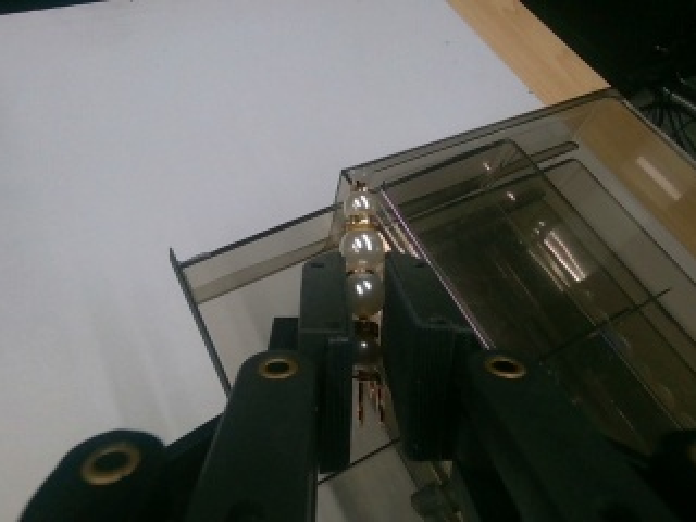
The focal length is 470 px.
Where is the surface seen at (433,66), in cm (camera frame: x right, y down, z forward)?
(6.5, -14.9, 36.6)

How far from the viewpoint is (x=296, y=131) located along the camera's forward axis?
0.31 m

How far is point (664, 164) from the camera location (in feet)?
0.64

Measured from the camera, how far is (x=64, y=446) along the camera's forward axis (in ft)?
0.64

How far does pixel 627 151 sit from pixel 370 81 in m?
0.19

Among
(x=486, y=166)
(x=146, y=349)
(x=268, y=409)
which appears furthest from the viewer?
(x=146, y=349)

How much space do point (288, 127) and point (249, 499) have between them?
0.949ft

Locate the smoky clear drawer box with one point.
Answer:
(614, 251)

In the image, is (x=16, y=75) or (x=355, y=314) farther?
(x=16, y=75)

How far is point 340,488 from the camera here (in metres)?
0.20

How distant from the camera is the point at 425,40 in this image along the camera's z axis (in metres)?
0.38

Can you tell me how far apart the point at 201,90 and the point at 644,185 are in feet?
0.87

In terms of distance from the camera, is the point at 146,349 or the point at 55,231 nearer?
the point at 146,349

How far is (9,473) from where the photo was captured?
0.607 ft

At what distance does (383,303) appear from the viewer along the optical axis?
9.6 centimetres

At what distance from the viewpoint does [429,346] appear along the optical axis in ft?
0.24

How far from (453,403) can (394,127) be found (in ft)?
0.91

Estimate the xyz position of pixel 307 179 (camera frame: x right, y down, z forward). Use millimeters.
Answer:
(-25, -50, 291)
